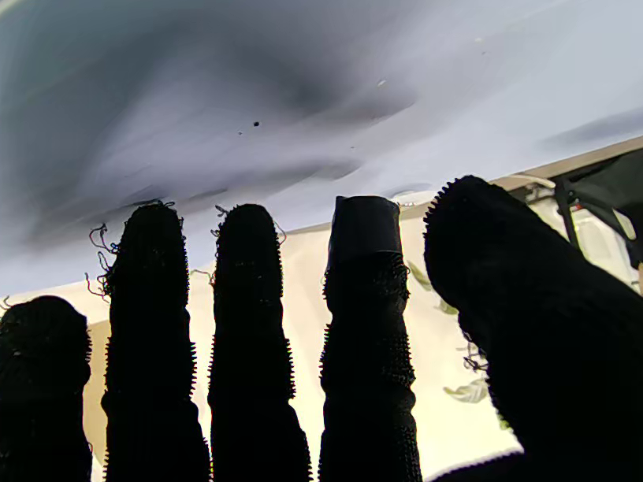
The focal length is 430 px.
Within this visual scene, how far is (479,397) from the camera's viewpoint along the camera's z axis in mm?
792

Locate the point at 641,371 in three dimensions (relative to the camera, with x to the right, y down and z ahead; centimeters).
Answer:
(3.6, 1.5, 5.6)

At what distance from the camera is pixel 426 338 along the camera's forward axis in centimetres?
76.0

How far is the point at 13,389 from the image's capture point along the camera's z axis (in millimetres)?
76

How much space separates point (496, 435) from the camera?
2.582ft

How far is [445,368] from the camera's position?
2.502 ft

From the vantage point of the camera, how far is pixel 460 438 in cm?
72.1

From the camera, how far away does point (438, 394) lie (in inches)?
28.63

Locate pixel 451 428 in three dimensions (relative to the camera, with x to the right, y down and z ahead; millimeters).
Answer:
(197, 292, 716)

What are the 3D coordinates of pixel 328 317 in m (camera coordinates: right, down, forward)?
(0.006, 0.103, 0.596)

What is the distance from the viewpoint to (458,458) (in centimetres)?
70.0

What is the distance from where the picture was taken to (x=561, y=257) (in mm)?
71
